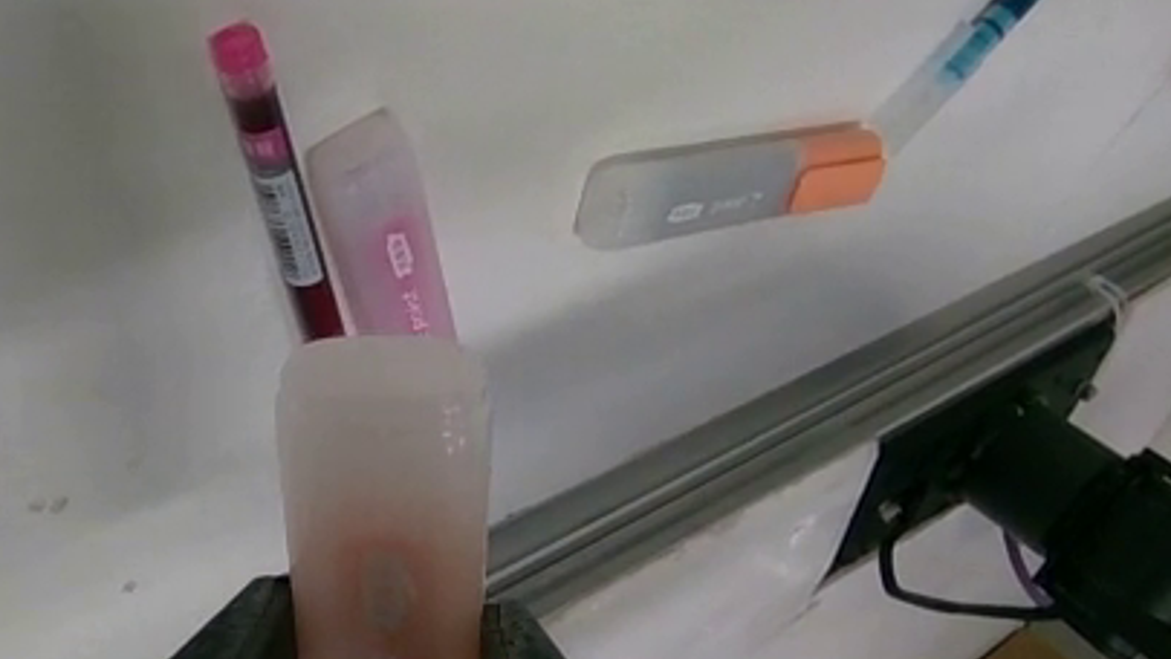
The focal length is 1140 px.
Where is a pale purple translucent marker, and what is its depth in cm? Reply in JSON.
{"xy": [362, 169], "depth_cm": 24.9}
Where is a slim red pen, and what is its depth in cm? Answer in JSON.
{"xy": [241, 59], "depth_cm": 21.5}
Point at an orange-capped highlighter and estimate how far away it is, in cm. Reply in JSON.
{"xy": [383, 414], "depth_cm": 12.6}
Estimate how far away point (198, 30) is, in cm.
21.0
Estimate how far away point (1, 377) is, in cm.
23.2
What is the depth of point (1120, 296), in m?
0.602
